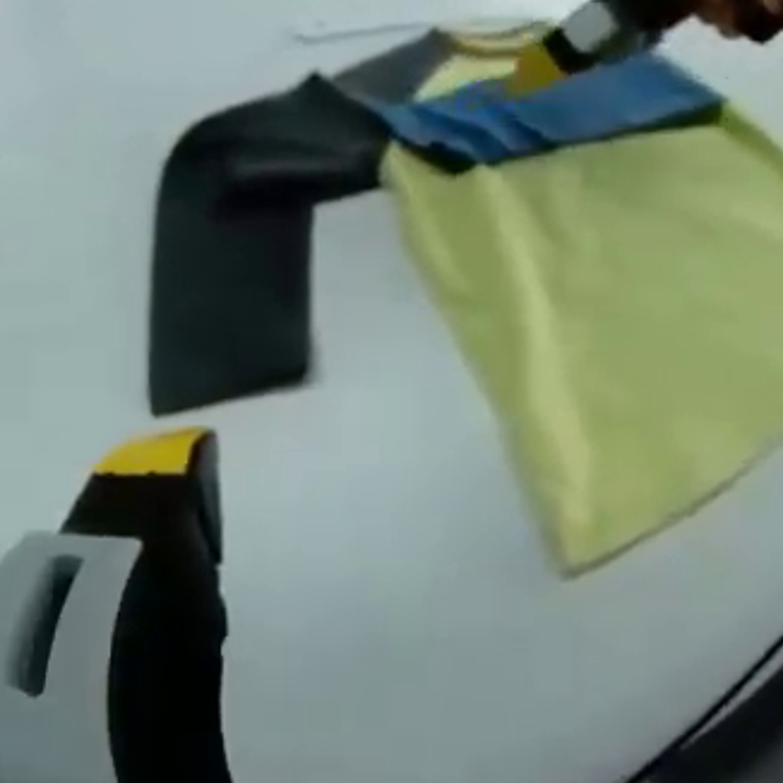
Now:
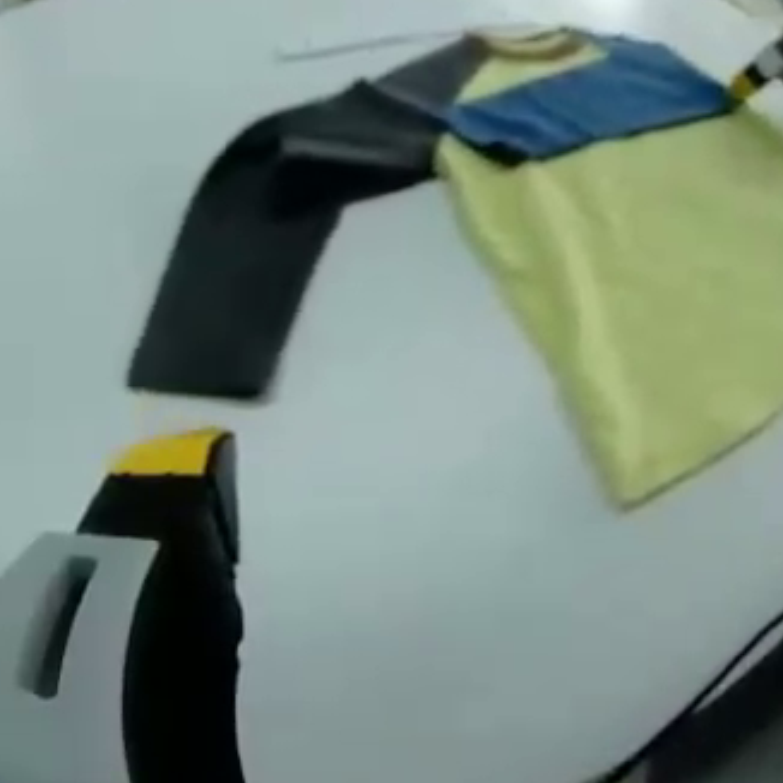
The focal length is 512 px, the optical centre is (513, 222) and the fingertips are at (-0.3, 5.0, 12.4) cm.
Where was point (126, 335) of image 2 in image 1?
[110, 329]
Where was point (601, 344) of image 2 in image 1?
[553, 379]
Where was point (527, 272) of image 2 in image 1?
[473, 295]
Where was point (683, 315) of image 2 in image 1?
[651, 344]
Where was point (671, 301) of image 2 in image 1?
[637, 327]
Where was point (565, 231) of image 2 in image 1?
[518, 247]
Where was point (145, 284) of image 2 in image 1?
[131, 275]
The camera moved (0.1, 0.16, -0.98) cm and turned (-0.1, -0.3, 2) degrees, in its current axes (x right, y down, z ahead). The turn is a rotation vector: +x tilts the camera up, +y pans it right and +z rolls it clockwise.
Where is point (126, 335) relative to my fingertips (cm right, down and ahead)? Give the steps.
Same point in image 1: (110, 329)
Lens distortion: too large to triangulate
Depth ≈ 21.5 cm
Right of the camera ≈ -21.2 cm
Down from the camera ≈ 6.1 cm
Offset = (right, down, depth) − fingertips = (-21.2, 6.1, 21.5) − (-0.3, 5.0, 12.4) = (-20.9, 1.1, 9.1) cm
Between the fingers? no
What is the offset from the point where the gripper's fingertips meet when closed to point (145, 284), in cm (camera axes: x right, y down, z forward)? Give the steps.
Same point in image 1: (131, 275)
Lens distortion: too large to triangulate
Depth ≈ 24.1 cm
Right of the camera ≈ -21.6 cm
Down from the camera ≈ 3.6 cm
Offset = (right, down, depth) − fingertips = (-21.6, 3.6, 24.1) − (-0.3, 5.0, 12.4) = (-21.3, -1.4, 11.7) cm
Between the fingers? no
